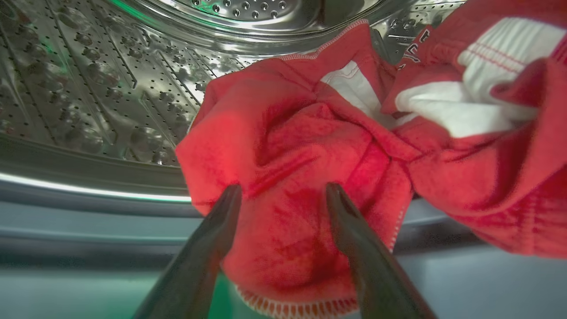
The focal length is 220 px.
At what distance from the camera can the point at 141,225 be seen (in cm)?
11.2

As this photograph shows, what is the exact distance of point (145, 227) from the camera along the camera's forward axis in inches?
4.43

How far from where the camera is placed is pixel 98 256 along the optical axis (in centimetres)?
9.8

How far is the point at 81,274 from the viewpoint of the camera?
0.092m

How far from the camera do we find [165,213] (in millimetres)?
120

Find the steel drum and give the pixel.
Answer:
(89, 89)

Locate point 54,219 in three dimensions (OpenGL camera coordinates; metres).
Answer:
(-0.109, -0.023, -0.097)

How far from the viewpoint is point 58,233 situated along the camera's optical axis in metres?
0.096

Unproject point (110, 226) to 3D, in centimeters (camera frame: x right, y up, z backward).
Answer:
(-8.8, -2.8, -10.7)

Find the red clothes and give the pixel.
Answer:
(288, 146)

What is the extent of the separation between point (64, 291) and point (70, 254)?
0.015 m

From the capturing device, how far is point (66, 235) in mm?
97

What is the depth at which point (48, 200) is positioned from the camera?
99mm
